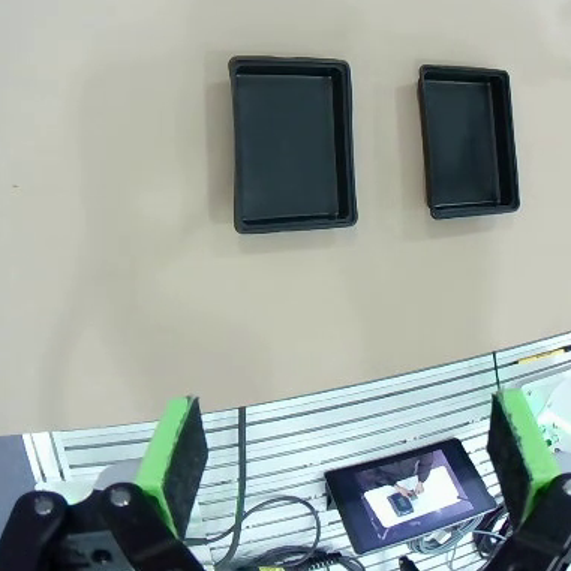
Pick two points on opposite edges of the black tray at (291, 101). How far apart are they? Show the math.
Actual size ≈ 13.0 cm
Opposite edges: (236, 145), (352, 142)
Size in pixels = √((352 - 236)² + (145 - 142)²) = 116 px
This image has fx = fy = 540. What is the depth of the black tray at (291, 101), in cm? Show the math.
Depth = focal length × actual size / size in pixels = 540 × 13.0 / 116 = 60.5 cm
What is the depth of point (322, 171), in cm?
61.8
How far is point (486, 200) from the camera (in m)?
0.705
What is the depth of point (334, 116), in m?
0.615
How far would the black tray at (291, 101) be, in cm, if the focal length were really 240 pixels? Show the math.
Depth = focal length × actual size / size in pixels = 240 × 13.0 / 116 = 26.9 cm
